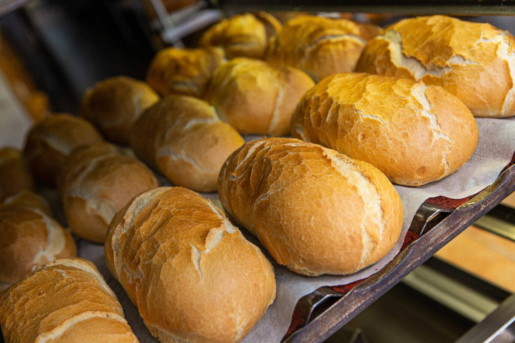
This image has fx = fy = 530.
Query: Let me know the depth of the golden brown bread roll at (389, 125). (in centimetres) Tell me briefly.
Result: The golden brown bread roll at (389, 125) lies at roughly 49.2 cm from the camera.
